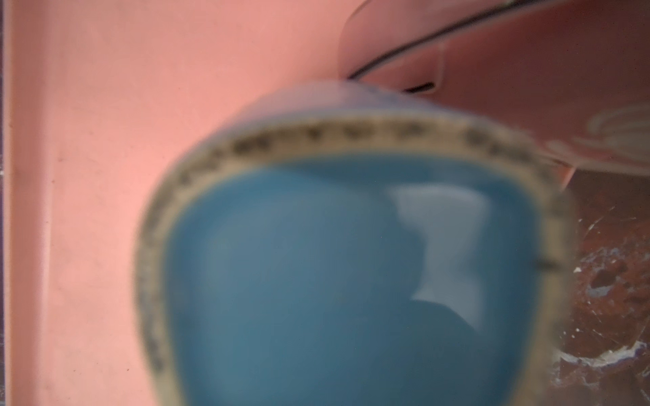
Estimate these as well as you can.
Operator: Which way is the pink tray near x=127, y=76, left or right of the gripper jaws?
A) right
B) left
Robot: B
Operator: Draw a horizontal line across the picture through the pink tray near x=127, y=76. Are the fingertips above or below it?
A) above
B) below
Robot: B
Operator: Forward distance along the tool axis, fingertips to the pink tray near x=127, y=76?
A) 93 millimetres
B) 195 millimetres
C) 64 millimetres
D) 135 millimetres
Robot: C
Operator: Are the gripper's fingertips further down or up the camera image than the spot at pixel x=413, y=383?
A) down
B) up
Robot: B
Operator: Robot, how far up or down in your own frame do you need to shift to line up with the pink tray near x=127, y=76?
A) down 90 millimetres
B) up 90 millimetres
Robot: B
